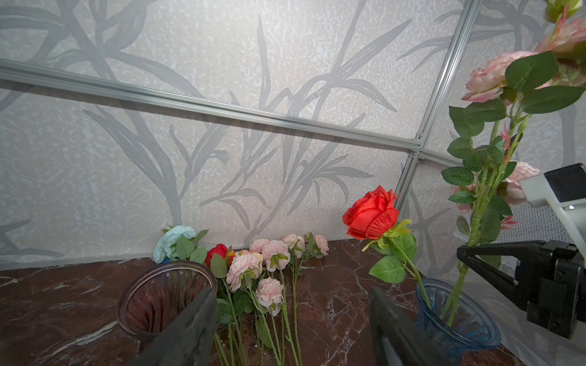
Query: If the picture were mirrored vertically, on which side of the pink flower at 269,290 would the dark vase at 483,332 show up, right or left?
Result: right
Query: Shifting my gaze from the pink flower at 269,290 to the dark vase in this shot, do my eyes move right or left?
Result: right
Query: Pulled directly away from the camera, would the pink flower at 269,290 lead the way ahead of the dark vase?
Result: yes
